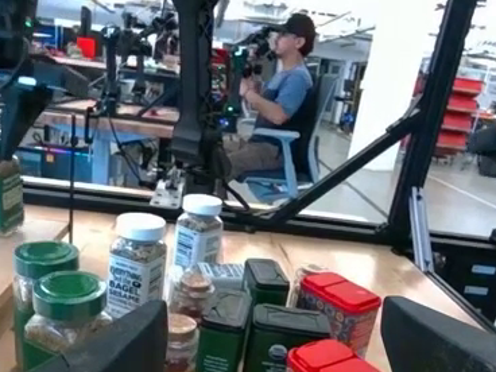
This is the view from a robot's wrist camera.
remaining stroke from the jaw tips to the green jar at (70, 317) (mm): 134
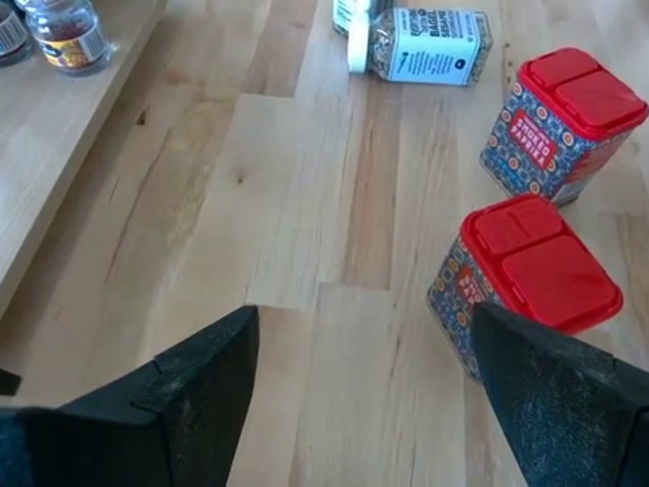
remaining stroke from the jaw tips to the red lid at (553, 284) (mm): 72
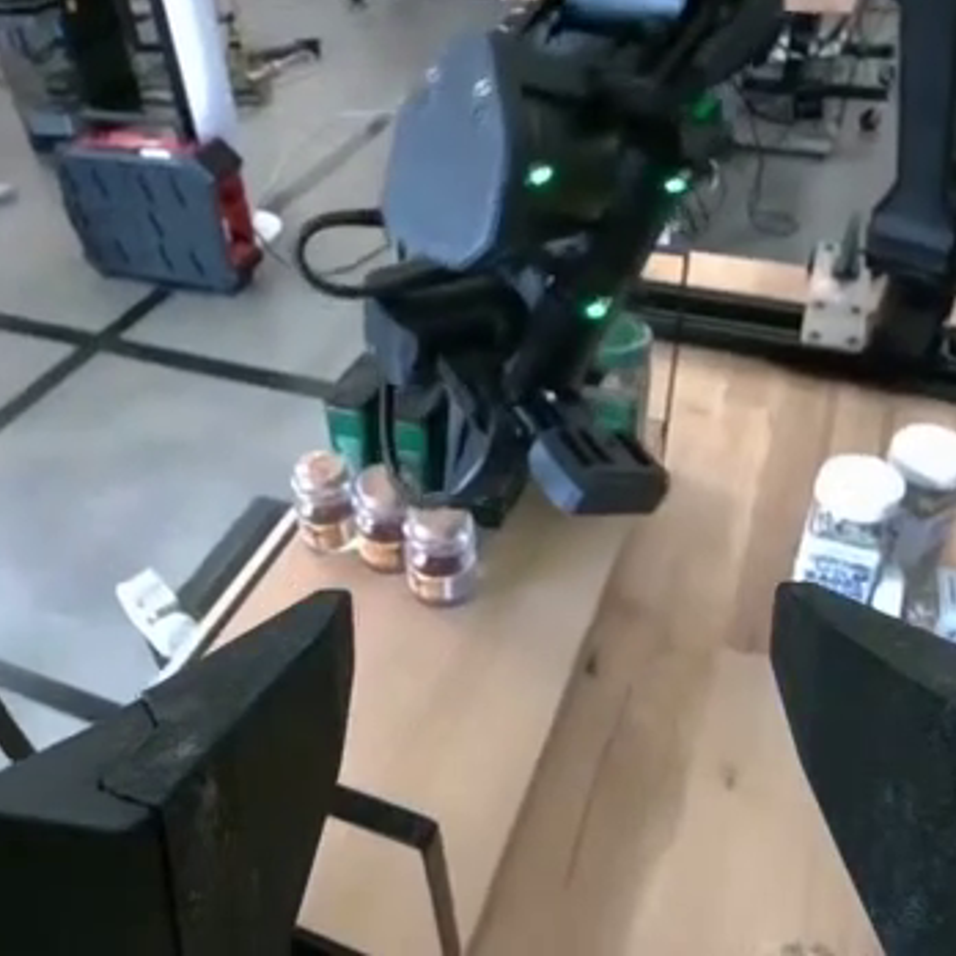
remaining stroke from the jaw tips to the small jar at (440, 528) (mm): 365
